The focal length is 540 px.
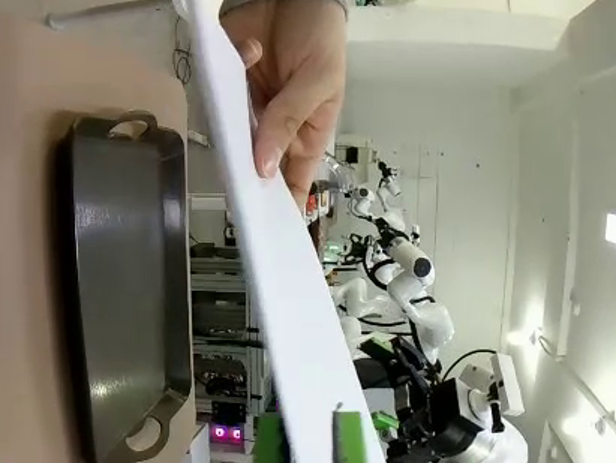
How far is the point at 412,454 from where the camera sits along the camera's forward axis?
58.1 cm

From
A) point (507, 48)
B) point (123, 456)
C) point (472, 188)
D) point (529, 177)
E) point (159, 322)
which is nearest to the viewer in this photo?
point (123, 456)

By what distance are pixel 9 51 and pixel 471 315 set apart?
551.9cm

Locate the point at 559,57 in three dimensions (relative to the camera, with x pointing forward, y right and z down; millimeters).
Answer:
(4088, 2104, -1518)

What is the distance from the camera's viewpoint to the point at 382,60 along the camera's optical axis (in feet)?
16.51

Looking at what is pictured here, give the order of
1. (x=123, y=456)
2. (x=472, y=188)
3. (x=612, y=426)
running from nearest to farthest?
(x=123, y=456), (x=612, y=426), (x=472, y=188)

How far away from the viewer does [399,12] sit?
4.60 meters

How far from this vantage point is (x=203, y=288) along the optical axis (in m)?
2.30

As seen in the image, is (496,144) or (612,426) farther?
(496,144)

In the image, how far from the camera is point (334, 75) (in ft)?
0.95

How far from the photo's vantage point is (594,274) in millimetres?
3233

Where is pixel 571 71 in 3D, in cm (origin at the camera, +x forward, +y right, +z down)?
(379.1, 205.1, -130.8)

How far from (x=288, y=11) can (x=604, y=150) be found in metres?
3.52

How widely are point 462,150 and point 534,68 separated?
1.19 m

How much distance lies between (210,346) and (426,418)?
5.868 ft

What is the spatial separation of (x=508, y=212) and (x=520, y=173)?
0.42 metres

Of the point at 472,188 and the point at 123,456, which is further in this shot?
the point at 472,188

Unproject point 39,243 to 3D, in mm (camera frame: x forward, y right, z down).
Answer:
(460, -248, 6)

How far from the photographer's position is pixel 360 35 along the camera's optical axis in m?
4.68

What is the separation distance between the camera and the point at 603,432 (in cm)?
275.4

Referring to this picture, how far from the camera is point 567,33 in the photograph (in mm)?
3879

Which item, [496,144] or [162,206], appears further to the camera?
[496,144]

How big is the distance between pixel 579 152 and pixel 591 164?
9.62 inches
